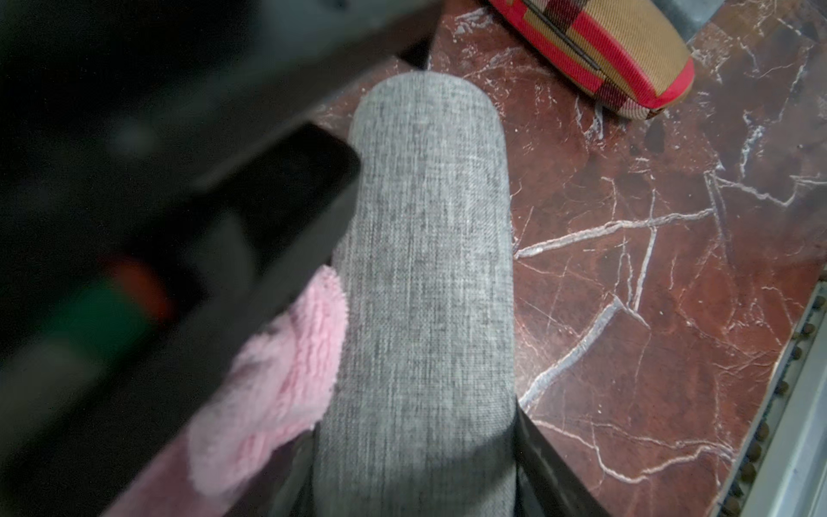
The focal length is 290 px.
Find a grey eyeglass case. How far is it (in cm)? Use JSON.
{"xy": [424, 291], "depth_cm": 8.8}
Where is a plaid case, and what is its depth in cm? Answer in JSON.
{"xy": [604, 49], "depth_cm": 15.3}
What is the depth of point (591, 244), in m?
0.15
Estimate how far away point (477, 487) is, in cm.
7.9
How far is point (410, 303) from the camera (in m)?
0.09
